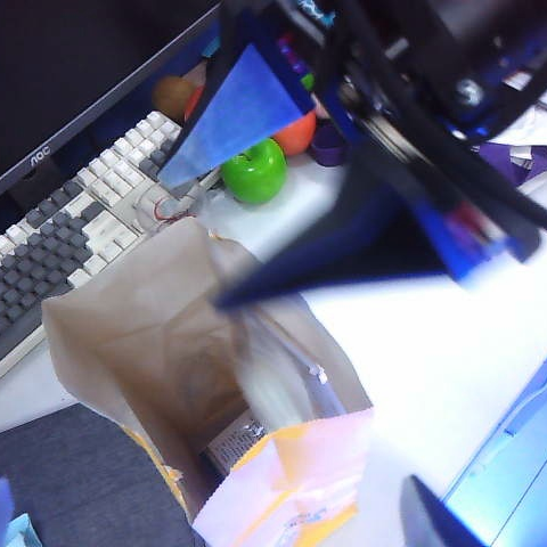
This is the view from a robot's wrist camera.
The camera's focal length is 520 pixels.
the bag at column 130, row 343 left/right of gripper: left
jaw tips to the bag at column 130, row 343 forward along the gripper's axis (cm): 21.2
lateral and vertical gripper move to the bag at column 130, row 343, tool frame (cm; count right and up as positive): -7.3, -12.6
